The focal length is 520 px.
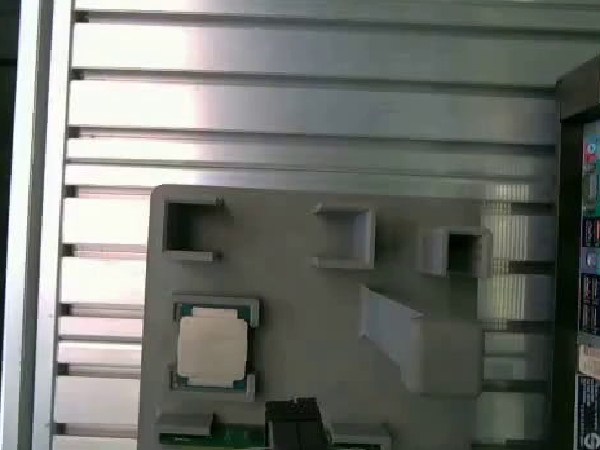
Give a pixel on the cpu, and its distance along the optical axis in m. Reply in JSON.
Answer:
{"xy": [210, 344], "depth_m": 0.318}

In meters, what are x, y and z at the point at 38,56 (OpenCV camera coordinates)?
(-0.178, -0.115, 0.334)

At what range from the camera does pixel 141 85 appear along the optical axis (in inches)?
13.39

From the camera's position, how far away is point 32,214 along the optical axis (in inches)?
13.18

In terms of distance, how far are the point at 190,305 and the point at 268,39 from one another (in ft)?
0.607

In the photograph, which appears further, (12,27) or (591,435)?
(12,27)

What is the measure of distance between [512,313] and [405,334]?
6.69 inches

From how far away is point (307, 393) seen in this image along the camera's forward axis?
1.105 feet

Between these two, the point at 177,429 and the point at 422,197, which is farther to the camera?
the point at 422,197

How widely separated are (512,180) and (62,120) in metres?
0.307

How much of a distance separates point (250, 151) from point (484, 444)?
251 mm

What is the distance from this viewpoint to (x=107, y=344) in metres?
0.335

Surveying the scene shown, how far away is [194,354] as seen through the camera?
317 mm

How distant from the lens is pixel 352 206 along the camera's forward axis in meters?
0.303

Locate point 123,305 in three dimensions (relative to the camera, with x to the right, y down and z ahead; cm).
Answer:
(-11.8, 5.4, 33.7)

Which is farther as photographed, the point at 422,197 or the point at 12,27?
the point at 12,27

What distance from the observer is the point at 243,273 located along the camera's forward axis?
335mm

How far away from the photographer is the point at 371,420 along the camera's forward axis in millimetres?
339
